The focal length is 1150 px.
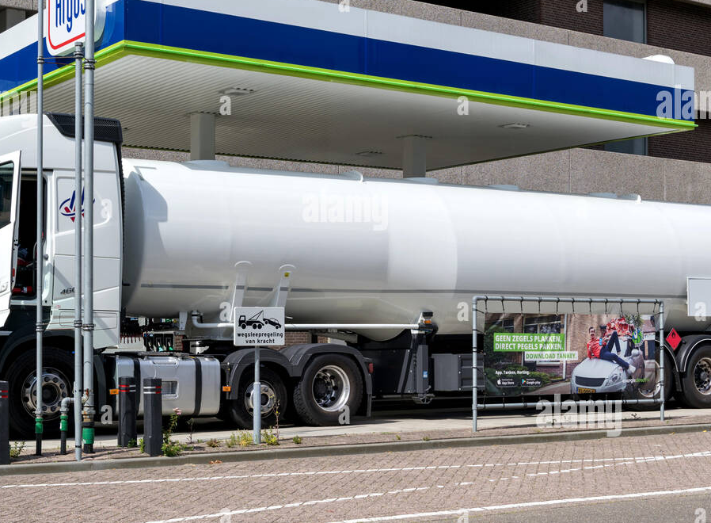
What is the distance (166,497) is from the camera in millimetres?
10670

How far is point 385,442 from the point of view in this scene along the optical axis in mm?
14856

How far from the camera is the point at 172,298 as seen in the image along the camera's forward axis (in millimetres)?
16470

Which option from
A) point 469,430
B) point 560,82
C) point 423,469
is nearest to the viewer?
point 423,469

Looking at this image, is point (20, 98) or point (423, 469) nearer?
point (423, 469)

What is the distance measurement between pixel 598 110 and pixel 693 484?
11.4 meters

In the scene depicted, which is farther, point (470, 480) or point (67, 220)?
point (67, 220)

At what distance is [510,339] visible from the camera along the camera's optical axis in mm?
18572

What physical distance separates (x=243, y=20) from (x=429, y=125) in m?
5.59

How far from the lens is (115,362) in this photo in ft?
51.8

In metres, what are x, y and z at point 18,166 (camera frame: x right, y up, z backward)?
(-4.41, 1.24, -15.05)

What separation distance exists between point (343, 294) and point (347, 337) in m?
1.10

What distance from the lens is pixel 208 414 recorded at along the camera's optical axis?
16.5 meters

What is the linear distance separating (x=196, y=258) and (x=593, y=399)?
7.68 metres

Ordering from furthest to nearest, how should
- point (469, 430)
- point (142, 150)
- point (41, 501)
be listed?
point (142, 150) > point (469, 430) > point (41, 501)

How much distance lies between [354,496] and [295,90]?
9543 mm

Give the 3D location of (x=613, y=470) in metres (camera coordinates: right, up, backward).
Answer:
(2.87, -2.33, -12.91)

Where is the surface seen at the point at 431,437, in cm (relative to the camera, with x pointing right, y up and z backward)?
(102, -238, -1564)

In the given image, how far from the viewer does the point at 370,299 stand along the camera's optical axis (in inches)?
721

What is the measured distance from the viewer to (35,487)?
1138 cm

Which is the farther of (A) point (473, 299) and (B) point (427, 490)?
(A) point (473, 299)

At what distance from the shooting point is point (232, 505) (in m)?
10.2

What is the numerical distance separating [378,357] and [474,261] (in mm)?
2230
